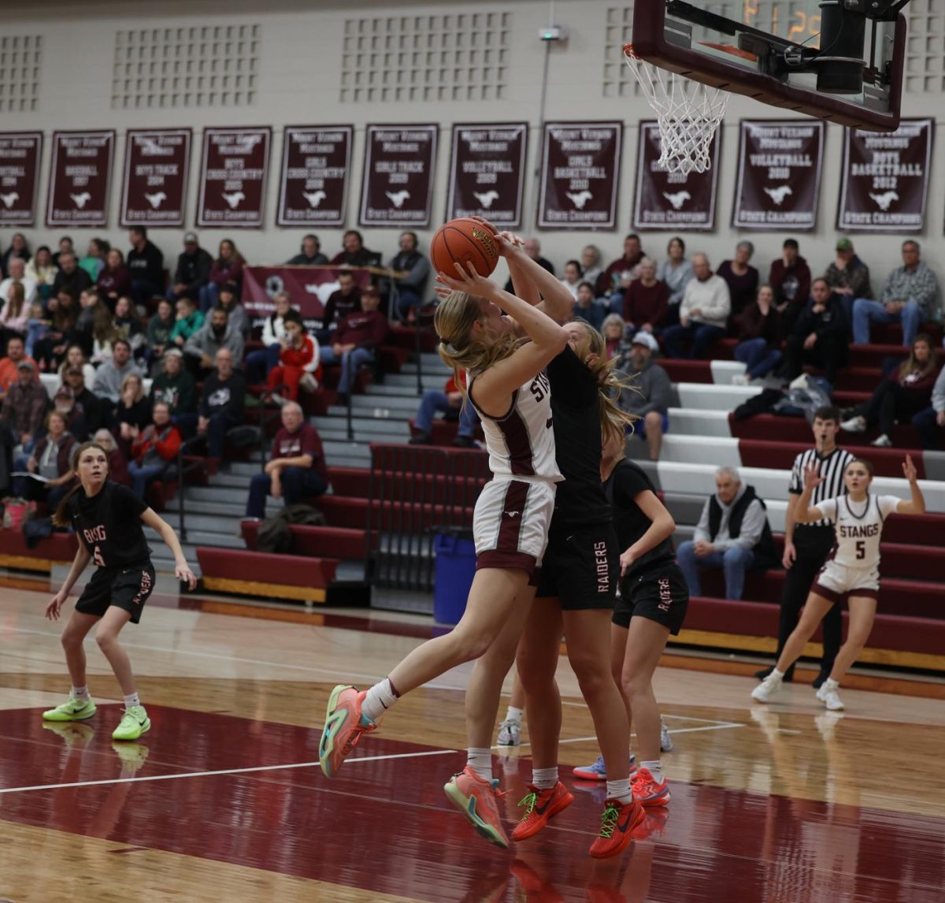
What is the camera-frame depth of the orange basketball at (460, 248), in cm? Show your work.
Edge pixels: (429, 250), (500, 250)
Actual span across the view ≈ 23.9 cm
Span in the image = 500 - 429 = 71 px
Focal length ≈ 1410 px
Depth = focal length * actual span / span in the image = 1410 * 23.9 / 71 = 474.6 cm
